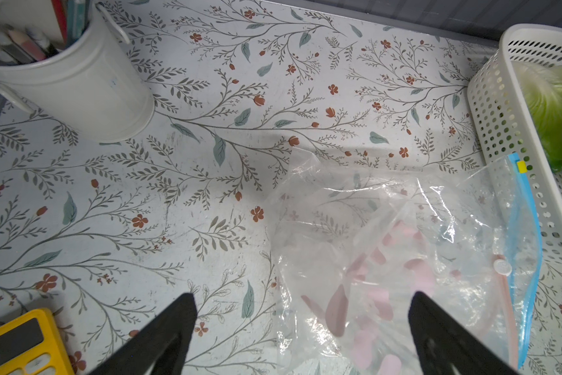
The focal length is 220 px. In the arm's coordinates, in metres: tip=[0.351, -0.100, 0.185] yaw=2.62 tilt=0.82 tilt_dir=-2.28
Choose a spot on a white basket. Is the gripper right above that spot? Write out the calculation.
White basket: at (559, 200)
Spot straight below the gripper: (272, 276)
Gap right in the image ≈ 0.324 m
Gap up in the image ≈ 0.078 m
Image right, in the arm's axes = (cos(yaw), sin(yaw)) = (cos(2.62), sin(2.62)) = (-0.867, 0.498)
Image up, in the arm's axes = (-sin(yaw), cos(yaw)) = (-0.498, -0.867)
Move = gap right · image right + gap up · image up = 0.324 · (-0.867, 0.498) + 0.078 · (-0.498, -0.867) = (-0.320, 0.094) m
Target = tip + move = (0.351, -0.100) + (-0.320, 0.094) = (0.031, -0.006) m
Distance to move = √((-0.320)² + 0.094²) = 0.334 m
Lined up (within 0.02 m)? 0.334 ≥ 0.02, so no
